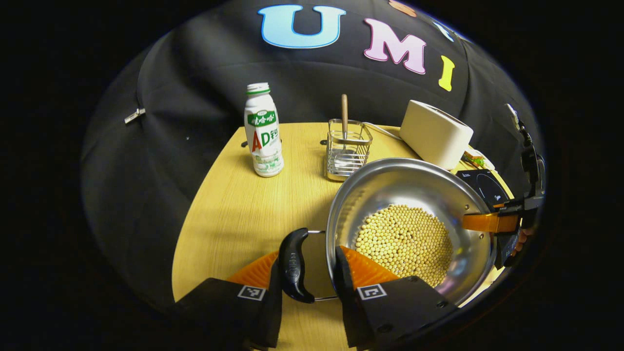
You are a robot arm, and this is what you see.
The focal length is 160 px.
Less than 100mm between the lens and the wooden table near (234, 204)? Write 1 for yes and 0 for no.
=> 0
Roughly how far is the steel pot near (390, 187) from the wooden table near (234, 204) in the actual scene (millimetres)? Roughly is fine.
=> 264
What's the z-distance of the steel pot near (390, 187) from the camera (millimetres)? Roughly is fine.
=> 229
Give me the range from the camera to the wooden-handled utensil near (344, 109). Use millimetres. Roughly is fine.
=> 310
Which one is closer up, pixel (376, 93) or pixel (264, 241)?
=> pixel (264, 241)
